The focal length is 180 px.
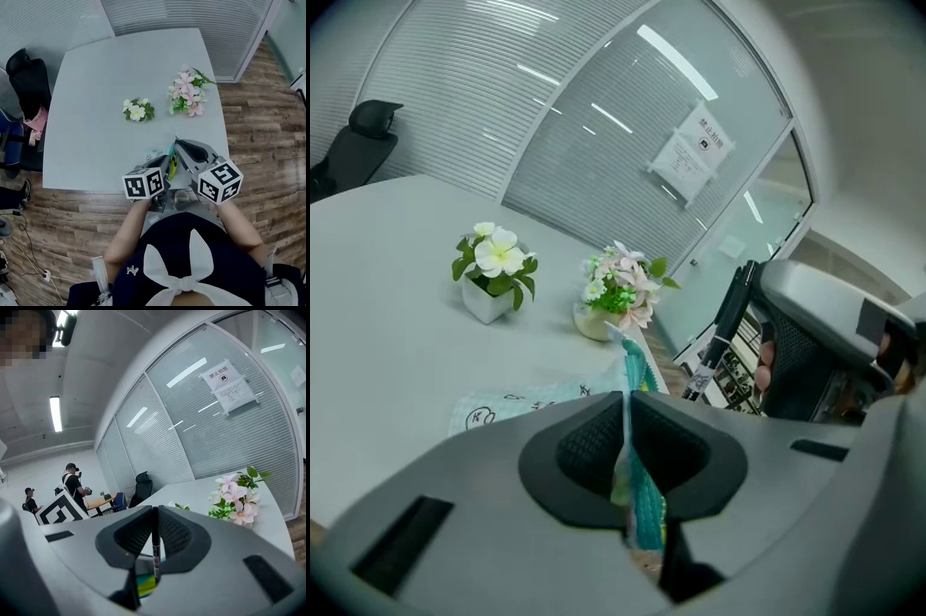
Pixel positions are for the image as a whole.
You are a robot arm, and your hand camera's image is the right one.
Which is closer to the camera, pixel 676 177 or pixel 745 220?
pixel 676 177

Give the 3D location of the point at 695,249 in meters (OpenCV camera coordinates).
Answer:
(0.523, -0.396, 1.131)

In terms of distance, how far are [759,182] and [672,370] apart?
2.45m

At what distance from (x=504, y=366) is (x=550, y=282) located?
0.27 meters

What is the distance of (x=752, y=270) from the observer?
89 mm

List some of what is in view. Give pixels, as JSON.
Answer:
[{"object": "pouch", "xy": [524, 402]}]

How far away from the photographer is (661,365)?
6.092ft

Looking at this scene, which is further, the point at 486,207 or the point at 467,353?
the point at 486,207

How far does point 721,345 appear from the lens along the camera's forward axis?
0.309ft

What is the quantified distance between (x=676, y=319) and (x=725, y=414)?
2250 mm

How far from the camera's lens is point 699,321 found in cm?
193.7

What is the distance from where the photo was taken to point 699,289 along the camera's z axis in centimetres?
204.6

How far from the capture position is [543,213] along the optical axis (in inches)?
30.49

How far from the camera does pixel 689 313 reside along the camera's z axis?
2.08 metres

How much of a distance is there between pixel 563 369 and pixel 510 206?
31.97 inches

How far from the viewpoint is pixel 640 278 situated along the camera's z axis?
31.9 cm

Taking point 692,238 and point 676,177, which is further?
point 692,238

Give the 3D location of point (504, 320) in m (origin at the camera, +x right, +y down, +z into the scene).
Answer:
(-0.198, 0.022, 0.288)
